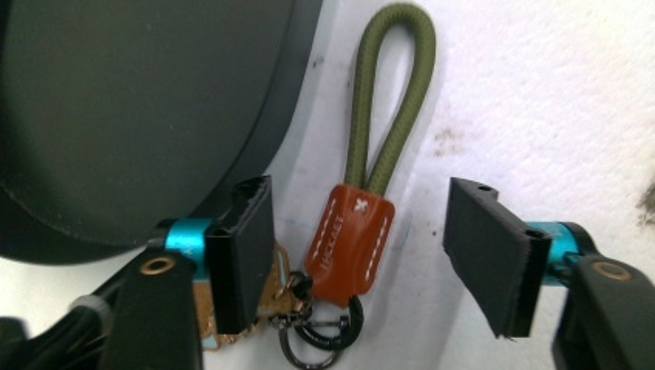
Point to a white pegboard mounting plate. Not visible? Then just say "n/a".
n/a
